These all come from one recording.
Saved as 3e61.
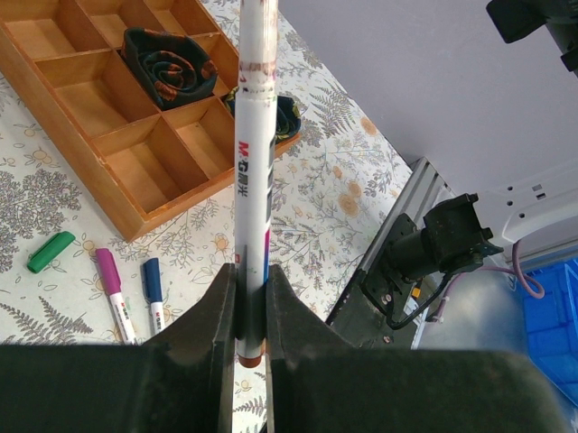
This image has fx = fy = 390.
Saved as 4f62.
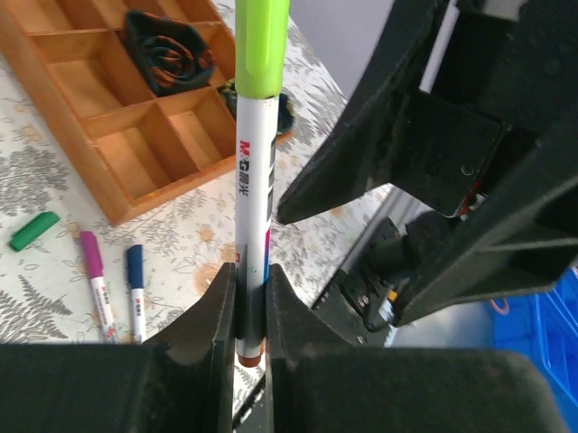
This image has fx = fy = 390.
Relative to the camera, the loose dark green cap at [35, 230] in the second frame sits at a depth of 30 centimeters.
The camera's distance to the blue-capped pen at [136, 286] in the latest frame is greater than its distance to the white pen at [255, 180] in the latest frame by 24 centimeters.
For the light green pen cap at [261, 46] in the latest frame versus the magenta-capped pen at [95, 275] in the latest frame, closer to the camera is the light green pen cap.
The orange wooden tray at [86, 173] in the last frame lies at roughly 34 centimeters from the camera.
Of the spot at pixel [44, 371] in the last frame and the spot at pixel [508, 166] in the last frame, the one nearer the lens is the spot at pixel [44, 371] in the last frame.
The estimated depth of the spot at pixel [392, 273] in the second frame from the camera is 57 centimeters.
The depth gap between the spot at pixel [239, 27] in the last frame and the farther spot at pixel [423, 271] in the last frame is 5 centimeters.
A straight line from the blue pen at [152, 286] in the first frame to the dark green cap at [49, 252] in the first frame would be 9 centimeters long.
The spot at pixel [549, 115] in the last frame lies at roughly 15 centimeters from the camera.
